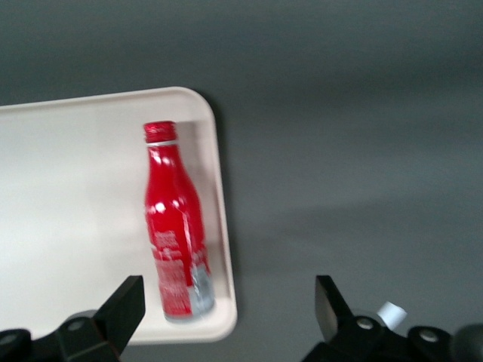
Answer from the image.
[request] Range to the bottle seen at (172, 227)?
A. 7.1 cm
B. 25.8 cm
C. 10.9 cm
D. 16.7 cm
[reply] B. 25.8 cm
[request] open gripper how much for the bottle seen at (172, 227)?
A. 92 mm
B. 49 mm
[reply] B. 49 mm
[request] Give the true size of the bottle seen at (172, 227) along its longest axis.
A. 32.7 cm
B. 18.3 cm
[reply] B. 18.3 cm
